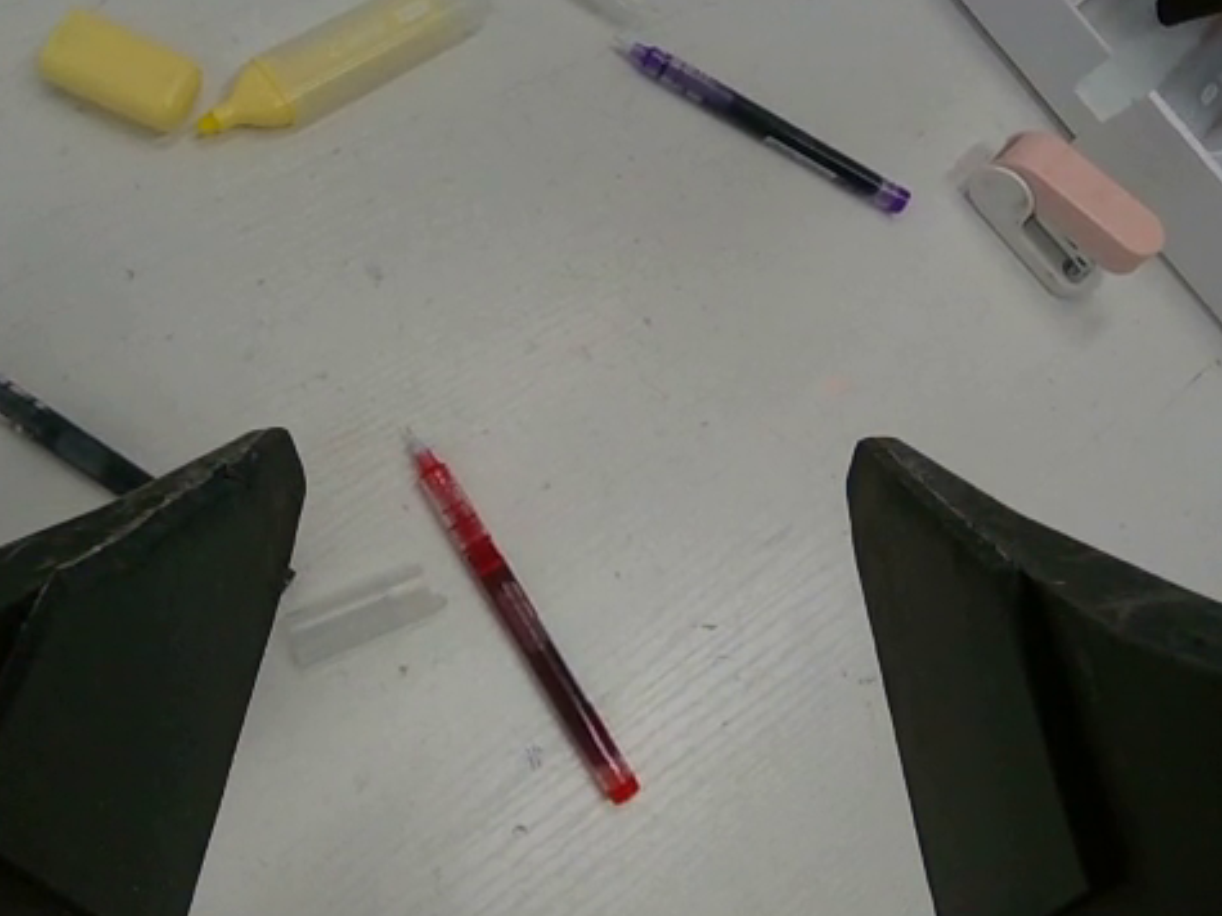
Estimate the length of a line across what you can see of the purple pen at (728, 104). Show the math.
Real size ≈ 12.1 cm
Opposite edges: (616, 40), (903, 205)
Size in the image = √((903 - 616)² + (205 - 40)²) = 331 px
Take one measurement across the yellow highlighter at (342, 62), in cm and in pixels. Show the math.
Real size ≈ 2.6 cm
Opposite edges: (323, 24), (359, 95)
Size in the image = √((359 - 323)² + (95 - 24)²) = 80 px
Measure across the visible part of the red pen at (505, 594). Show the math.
Real size ≈ 12.3 cm
Opposite edges: (409, 435), (628, 798)
Size in the image = √((628 - 409)² + (798 - 435)²) = 424 px
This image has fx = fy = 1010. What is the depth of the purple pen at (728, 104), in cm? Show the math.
Distance = focal length × real size / size in the image = 1010 × 12.1 / 331 = 36.9 cm
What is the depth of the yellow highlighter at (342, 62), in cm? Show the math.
Distance = focal length × real size / size in the image = 1010 × 2.6 / 80 = 32.8 cm
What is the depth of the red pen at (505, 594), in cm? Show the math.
Distance = focal length × real size / size in the image = 1010 × 12.3 / 424 = 29.3 cm
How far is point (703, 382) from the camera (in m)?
0.336
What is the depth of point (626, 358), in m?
0.330
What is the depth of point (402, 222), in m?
0.319
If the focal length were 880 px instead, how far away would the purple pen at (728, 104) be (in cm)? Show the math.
Distance = focal length × real size / size in the image = 880 × 12.1 / 331 = 32.2 cm
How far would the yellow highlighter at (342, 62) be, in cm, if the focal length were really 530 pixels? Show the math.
Distance = focal length × real size / size in the image = 530 × 2.6 / 80 = 17.2 cm
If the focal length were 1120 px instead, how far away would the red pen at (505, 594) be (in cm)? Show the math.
Distance = focal length × real size / size in the image = 1120 × 12.3 / 424 = 32.5 cm
